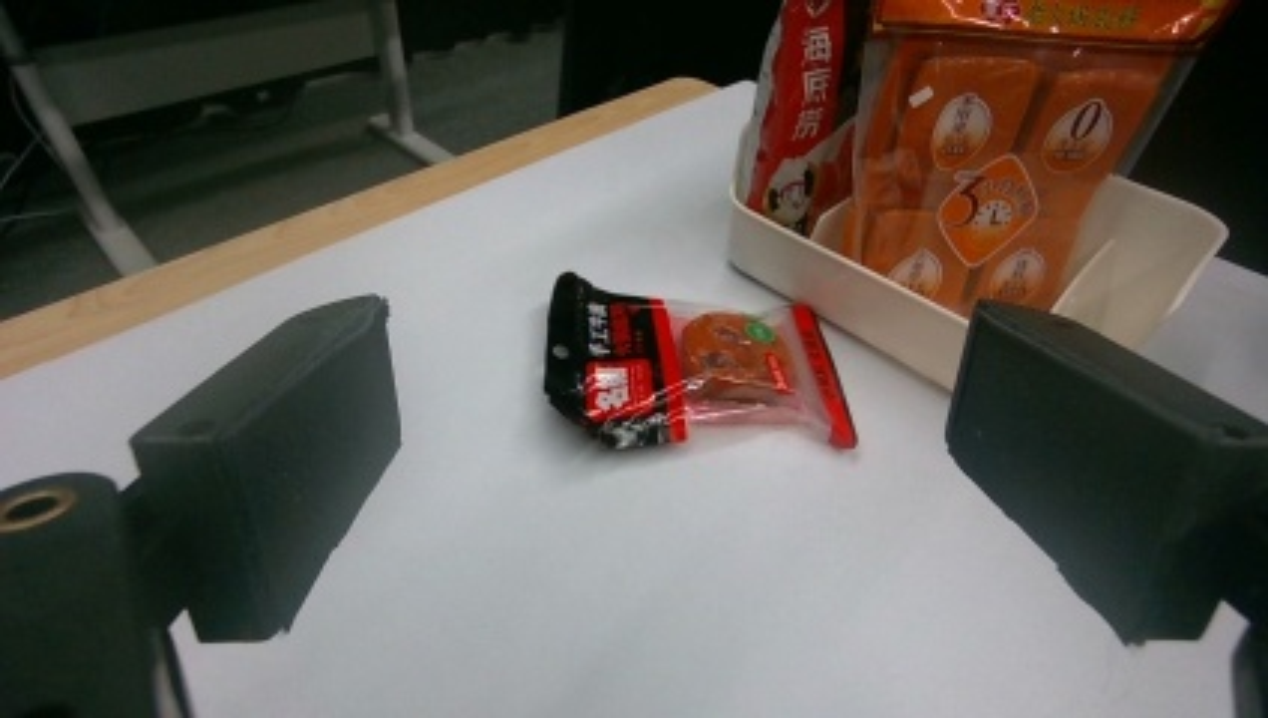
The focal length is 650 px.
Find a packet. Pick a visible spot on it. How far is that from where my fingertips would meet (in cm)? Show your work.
Where the fingertips would meet: at (662, 331), depth ≈ 10.8 cm
Packet: at (662, 366), depth ≈ 32.9 cm
Ahead = object depth − fingertip depth = 32.9 − 10.8 = 22.1 cm
Right of the fingertips ≈ 1.0 cm
Down from the fingertips ≈ 0.8 cm
Total distance = √(ahead² + right² + down²) = √(22.1² + 1.0² + 0.8²) = 22.1 cm
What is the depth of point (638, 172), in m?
0.514
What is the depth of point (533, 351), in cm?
35.3
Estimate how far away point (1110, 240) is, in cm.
36.2
